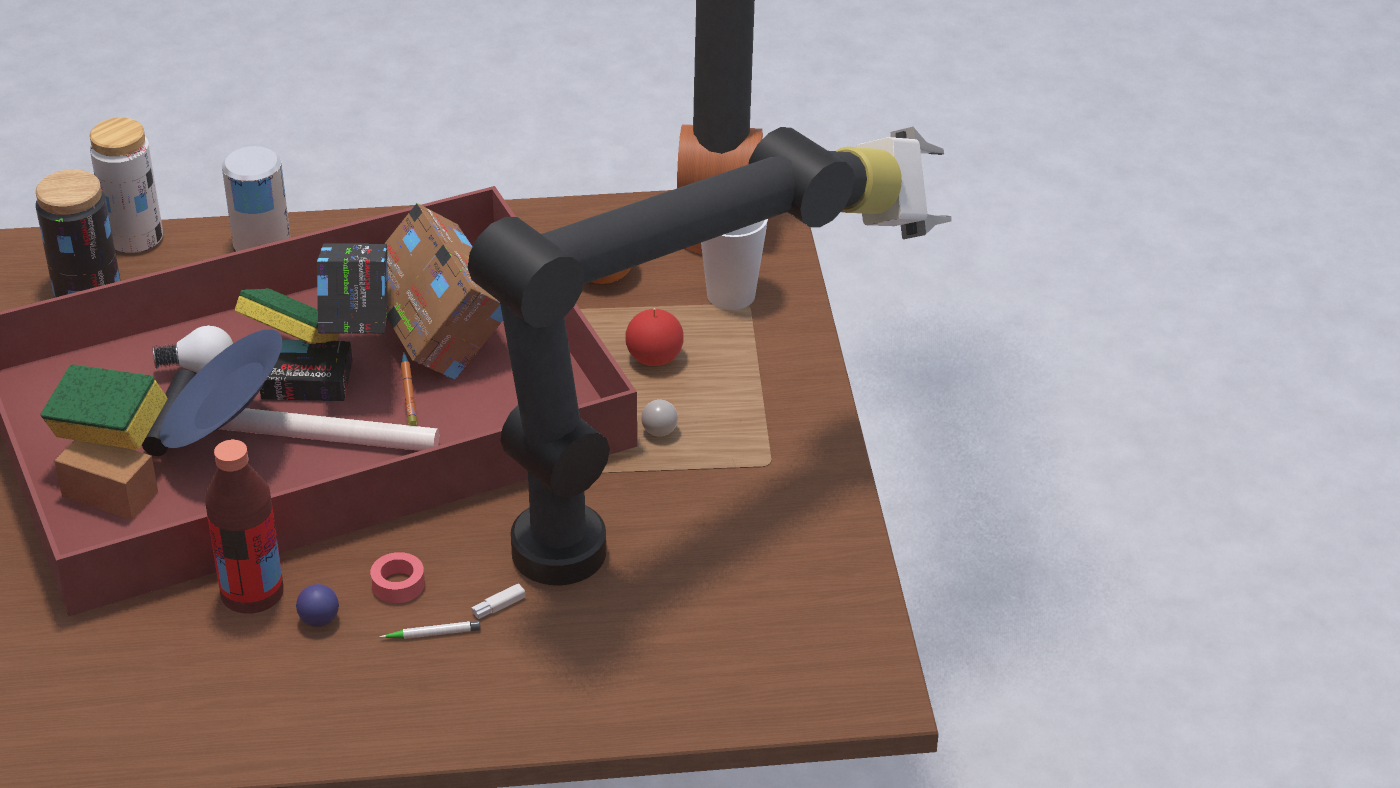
Could you tell me how far apart the sponge seen at (104, 406) and the can seen at (255, 197) really are?
A: 1.3 ft
B: 0.8 ft
A
Now determine: point (757, 740) or the can seen at (255, 197), which is farther from the camera?
A: the can seen at (255, 197)
B: point (757, 740)
A
From this vantage point, how far off is the sponge seen at (104, 406)?
A: 7.9 ft
B: 4.6 ft
C: 23.6 ft
D: 13.7 ft
A
